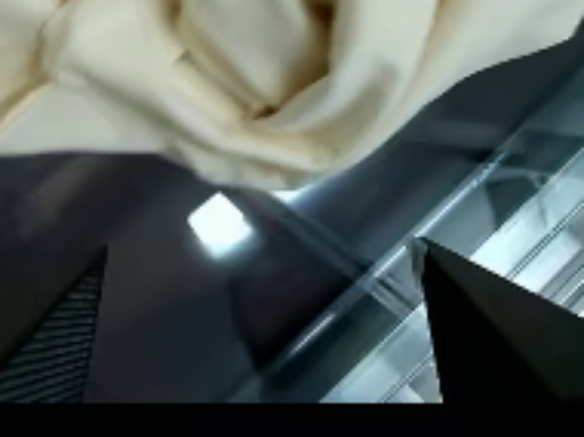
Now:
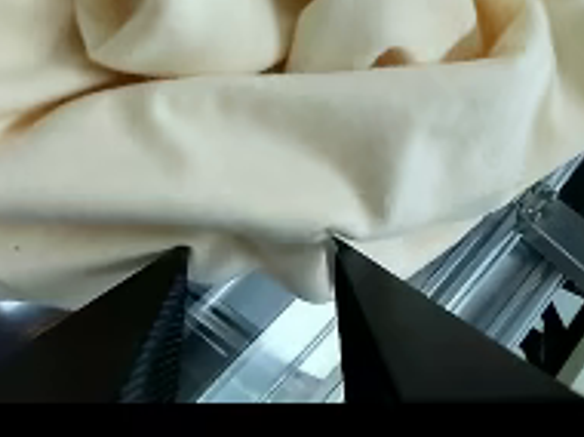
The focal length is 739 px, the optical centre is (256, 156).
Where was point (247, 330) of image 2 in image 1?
[395, 314]
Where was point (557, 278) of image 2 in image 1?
out of view
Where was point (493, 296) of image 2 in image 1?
out of view
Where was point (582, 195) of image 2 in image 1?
out of view
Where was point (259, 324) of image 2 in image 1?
[406, 309]
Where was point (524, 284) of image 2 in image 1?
out of view
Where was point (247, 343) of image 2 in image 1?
[395, 325]
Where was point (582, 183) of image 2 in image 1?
out of view
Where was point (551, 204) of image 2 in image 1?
out of view
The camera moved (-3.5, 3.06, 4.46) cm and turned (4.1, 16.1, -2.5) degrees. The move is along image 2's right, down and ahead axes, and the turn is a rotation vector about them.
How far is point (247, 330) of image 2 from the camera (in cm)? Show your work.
Same point in image 1: (395, 314)
Lens distortion: small
Without the rotation = (395, 314) rotated by (-4.1, -16.1, 2.5) degrees = (178, 370)
Disparity in x = 178 - 247 = -69 px
Pixels from centre = 178 - 256 = -78 px
Depth = (focal length * move right - pixels from centre * move ahead) / disparity = (739 * (-3.5) - (-78) * 4.46) / (-69) = (-2586.5 - (-347.88)) / (-69) = -2238.62 / (-69) = 32.4 cm
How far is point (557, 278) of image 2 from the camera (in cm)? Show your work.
Same point in image 1: out of view, so can't triangulate
Depth by eye ≈ 58.1 cm
